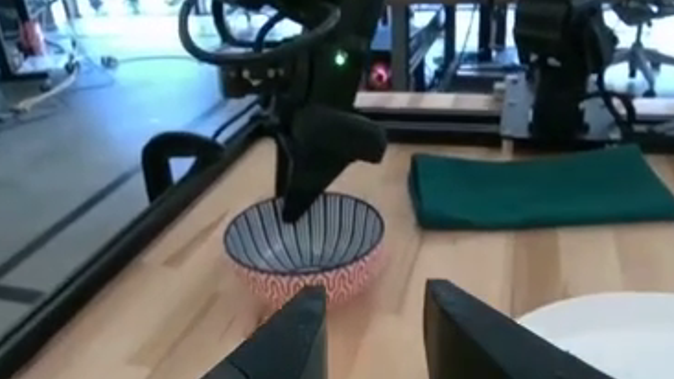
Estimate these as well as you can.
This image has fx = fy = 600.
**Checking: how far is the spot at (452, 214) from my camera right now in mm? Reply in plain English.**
Roughly 539 millimeters from the viewpoint.

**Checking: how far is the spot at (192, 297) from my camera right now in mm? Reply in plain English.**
Roughly 472 millimeters from the viewpoint.

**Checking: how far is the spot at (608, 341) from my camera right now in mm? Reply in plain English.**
Roughly 396 millimeters from the viewpoint.

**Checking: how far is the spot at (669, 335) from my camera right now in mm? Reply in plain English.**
Roughly 396 millimeters from the viewpoint.

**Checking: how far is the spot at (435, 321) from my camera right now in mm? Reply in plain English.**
Roughly 96 millimeters from the viewpoint.

